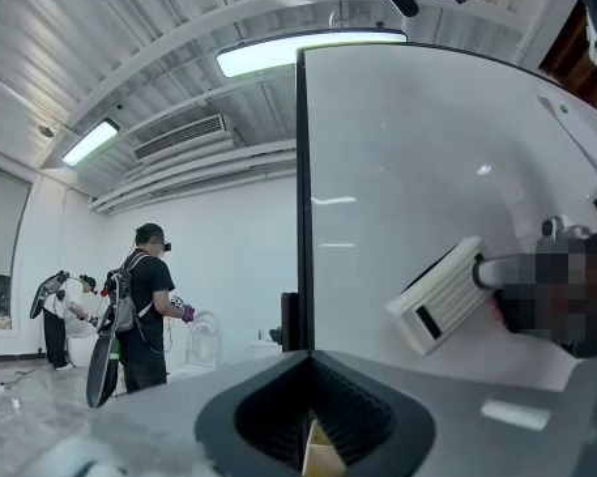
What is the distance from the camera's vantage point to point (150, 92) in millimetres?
1229

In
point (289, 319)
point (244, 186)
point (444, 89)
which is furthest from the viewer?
point (244, 186)

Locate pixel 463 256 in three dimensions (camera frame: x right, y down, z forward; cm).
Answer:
(13.2, 1.3, 13.1)

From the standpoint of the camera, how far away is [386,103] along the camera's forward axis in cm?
28.6

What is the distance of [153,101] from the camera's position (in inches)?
51.97

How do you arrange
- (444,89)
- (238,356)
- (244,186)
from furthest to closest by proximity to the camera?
1. (244,186)
2. (238,356)
3. (444,89)

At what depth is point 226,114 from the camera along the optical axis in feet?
5.24

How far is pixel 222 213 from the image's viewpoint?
1971mm

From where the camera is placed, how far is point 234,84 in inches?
47.63

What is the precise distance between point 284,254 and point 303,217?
60.03 inches

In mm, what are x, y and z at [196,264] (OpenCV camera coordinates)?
(-1048, 262, 1885)

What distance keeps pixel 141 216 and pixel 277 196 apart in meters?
1.86

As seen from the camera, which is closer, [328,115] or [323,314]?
[323,314]

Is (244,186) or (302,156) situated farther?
(244,186)

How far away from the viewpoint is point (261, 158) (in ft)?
5.92

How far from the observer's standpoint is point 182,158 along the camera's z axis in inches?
69.17

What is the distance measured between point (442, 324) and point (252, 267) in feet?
5.78

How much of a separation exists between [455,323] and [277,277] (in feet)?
5.46

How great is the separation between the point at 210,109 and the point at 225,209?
0.98 metres

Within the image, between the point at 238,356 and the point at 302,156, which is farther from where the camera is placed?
the point at 238,356

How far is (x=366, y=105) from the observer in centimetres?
29.2

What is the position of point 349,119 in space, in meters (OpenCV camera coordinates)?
(0.082, -0.194, 0.291)

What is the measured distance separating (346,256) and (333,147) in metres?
0.17
